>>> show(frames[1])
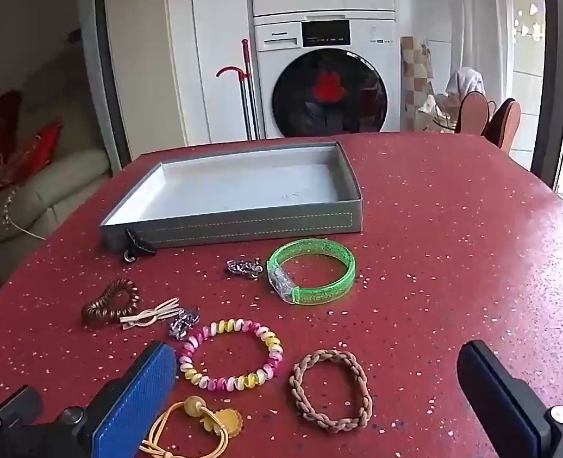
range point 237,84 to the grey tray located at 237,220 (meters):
1.244
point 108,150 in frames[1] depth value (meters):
1.267
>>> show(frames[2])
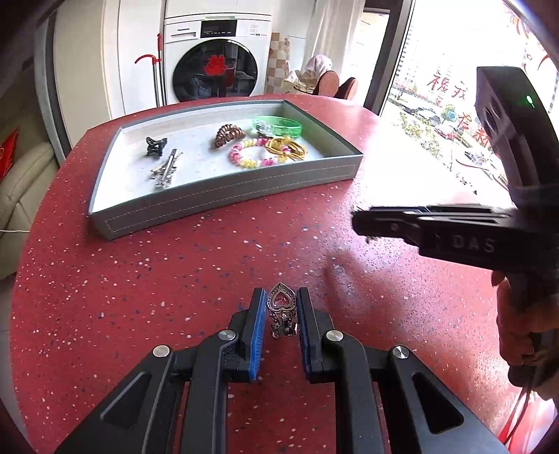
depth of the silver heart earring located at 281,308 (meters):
0.122
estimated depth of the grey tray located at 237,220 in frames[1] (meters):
0.335
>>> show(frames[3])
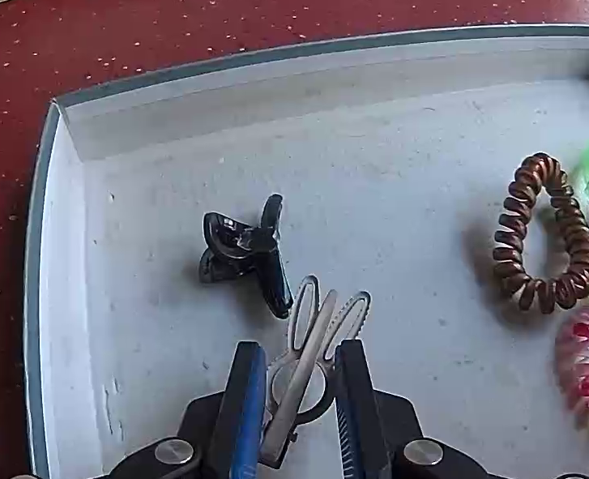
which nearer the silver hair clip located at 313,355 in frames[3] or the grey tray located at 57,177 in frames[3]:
silver hair clip
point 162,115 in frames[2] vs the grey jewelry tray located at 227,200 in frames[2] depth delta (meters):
0.066
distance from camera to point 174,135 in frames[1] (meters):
1.217
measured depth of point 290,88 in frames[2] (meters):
0.961
